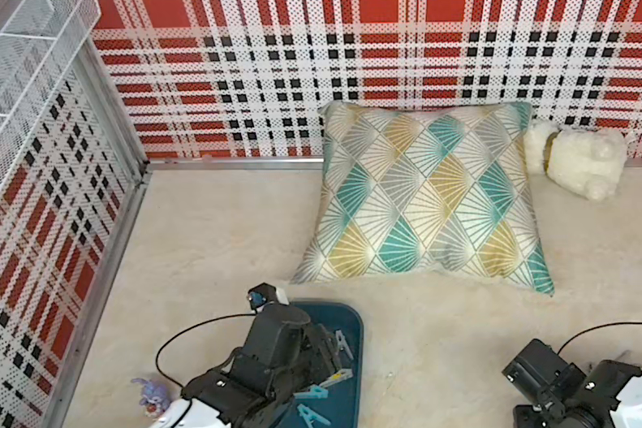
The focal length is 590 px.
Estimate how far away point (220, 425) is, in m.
0.570
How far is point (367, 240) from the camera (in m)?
0.950
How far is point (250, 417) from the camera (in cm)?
60.7
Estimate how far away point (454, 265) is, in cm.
95.3
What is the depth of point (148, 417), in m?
0.878
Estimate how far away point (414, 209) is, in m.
0.953
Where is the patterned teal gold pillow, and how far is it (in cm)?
(406, 192), 96.4 cm
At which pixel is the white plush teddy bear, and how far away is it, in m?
(575, 164), 1.129 m
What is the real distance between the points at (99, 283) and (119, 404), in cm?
29.3
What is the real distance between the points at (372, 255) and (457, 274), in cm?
14.1
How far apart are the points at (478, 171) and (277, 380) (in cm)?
49.0
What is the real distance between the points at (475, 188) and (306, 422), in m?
0.448
